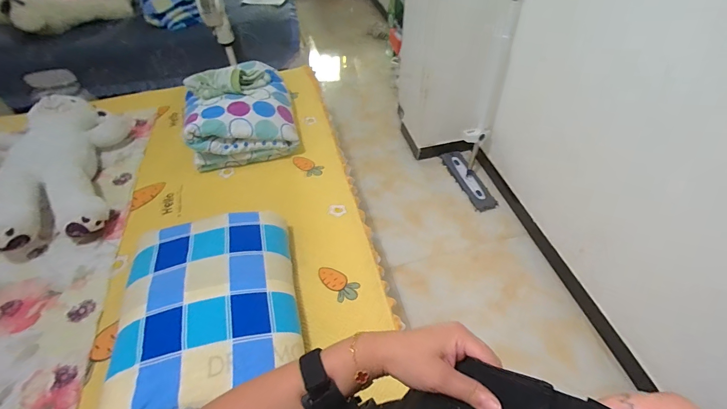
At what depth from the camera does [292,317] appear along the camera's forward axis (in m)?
0.927

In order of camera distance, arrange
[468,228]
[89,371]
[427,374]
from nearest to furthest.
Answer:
[427,374]
[89,371]
[468,228]

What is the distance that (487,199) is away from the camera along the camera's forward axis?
1.853 meters

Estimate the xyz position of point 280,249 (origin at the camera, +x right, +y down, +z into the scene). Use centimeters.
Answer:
(-25.9, 13.9, 106.6)

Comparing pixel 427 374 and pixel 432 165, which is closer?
pixel 427 374

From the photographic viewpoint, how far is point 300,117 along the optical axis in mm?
1633

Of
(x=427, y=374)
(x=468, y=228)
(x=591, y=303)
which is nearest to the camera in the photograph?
(x=427, y=374)

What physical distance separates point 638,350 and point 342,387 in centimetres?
144.7

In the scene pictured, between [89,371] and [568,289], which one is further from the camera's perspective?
[568,289]

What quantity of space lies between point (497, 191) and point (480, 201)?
11.2cm

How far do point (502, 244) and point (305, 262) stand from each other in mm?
1095

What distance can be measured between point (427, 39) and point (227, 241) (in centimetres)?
135.8

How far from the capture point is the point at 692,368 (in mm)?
1122

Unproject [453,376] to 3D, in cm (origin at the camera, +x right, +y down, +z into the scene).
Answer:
(8.2, 15.6, 31.0)

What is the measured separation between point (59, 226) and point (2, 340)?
1.223 feet

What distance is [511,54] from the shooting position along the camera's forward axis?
5.215 feet

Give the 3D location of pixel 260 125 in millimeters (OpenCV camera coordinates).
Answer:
(-405, -311, 1342)

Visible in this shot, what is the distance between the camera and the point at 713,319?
1.104 metres

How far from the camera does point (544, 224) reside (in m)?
1.640

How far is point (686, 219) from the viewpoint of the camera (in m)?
1.159

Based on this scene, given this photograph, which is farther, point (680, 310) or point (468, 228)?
point (468, 228)

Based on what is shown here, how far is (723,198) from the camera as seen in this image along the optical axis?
1.074 meters

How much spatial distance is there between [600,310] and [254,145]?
1.556 meters
